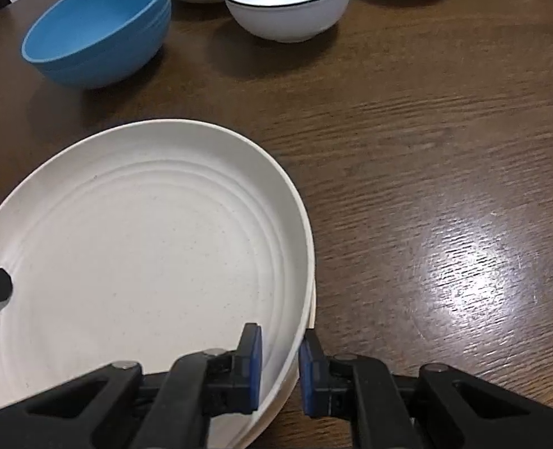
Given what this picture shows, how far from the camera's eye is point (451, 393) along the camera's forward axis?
0.073 meters

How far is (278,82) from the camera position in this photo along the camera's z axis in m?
0.323

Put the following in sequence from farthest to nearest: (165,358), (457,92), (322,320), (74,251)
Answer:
1. (457,92)
2. (322,320)
3. (74,251)
4. (165,358)

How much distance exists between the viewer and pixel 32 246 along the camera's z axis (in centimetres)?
19.8

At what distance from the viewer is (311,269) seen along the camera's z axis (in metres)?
0.150

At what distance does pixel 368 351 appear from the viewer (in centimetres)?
21.1

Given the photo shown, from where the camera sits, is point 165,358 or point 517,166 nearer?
point 165,358

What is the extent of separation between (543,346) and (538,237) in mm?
70

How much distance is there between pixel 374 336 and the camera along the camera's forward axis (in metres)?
0.215

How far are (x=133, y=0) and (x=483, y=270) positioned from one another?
1.305ft

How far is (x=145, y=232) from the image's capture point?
19.4 centimetres

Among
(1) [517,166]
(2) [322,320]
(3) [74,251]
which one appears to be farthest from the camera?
(1) [517,166]

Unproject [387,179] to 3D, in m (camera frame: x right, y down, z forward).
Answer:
(0.072, -0.029, 0.262)

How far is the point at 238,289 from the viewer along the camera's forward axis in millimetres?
172

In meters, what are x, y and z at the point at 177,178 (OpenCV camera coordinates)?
(-0.049, -0.023, 0.201)

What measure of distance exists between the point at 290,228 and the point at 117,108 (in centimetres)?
25.1

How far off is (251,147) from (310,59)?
0.609ft

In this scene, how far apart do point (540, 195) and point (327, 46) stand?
0.697 ft

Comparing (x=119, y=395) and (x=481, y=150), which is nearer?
(x=119, y=395)

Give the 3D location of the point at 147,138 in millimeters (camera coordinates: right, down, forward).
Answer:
(-66, -44, 205)

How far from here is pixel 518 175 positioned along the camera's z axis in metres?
0.249

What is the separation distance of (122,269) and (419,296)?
15.8cm

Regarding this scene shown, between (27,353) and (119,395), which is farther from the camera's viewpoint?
(27,353)
